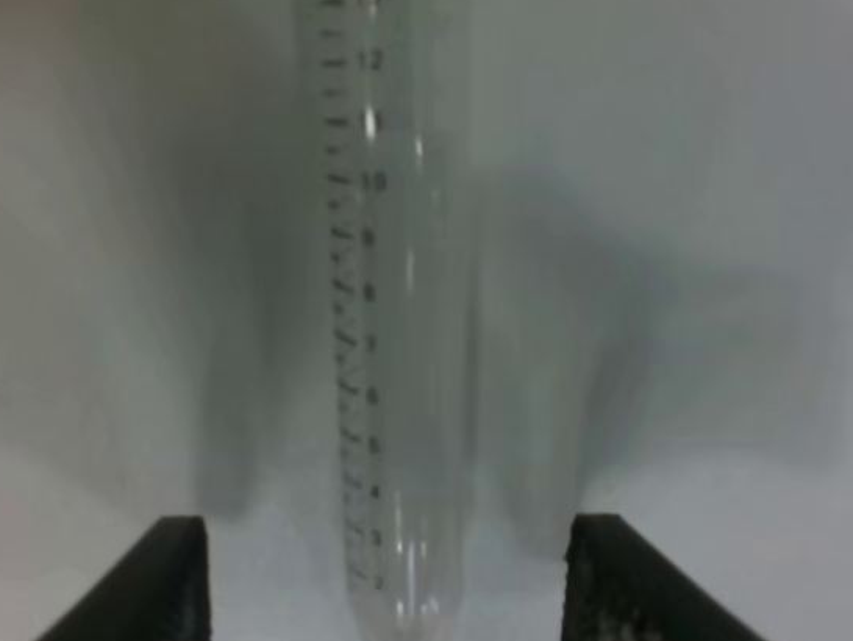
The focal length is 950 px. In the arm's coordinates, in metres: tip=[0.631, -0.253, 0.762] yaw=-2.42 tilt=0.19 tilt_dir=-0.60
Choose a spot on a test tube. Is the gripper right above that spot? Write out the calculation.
Test tube: at (392, 277)
Going straight down, the gripper lands at: (374, 519)
Gap right in the image ~ 0.001 m
Gap up in the image ~ 0.036 m
Image right, in the arm's axes = (cos(yaw), sin(yaw)) = (cos(-2.42), sin(-2.42)) = (-0.751, -0.661)
Image up, in the arm's axes = (-sin(yaw), cos(yaw)) = (0.661, -0.751)
Move = gap right * image right + gap up * image up = 0.001 * (-0.751, -0.661) + 0.036 * (0.661, -0.751) = (0.023, -0.028) m
New position = tip + move = (0.631, -0.253) + (0.023, -0.028) = (0.654, -0.281) m
Distance to move = sqrt(0.023**2 + (-0.028)**2) = 0.036 m
Lined up (within 0.02 m)? 0.036 >= 0.02, so no
